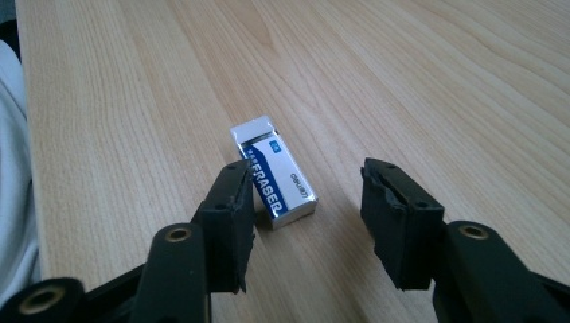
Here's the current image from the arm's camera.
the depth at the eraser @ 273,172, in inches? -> 3.7 inches
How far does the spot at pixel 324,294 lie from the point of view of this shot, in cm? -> 9.5 centimetres
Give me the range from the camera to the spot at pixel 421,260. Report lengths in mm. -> 69 millimetres
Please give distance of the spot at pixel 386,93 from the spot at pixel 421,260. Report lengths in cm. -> 9.4 centimetres
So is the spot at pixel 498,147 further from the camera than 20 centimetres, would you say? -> No
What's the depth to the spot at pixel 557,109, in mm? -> 138 millimetres
